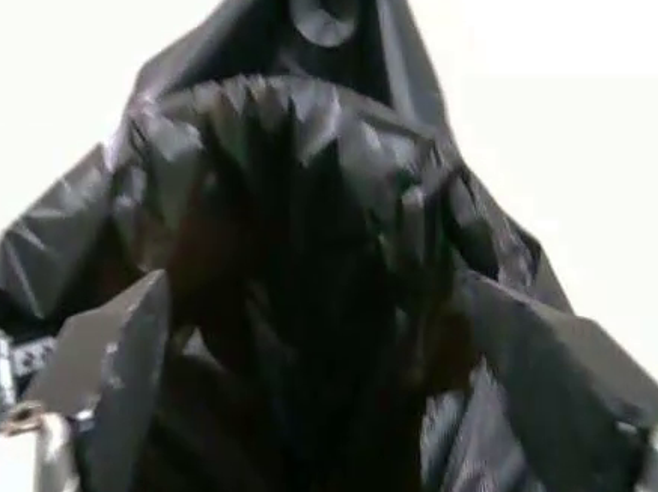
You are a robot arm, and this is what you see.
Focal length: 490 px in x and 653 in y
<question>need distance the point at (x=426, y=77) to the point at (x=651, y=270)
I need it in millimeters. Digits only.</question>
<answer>181</answer>
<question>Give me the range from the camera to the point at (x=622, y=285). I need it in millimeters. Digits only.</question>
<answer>357</answer>
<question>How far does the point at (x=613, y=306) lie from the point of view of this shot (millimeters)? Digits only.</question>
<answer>361</answer>
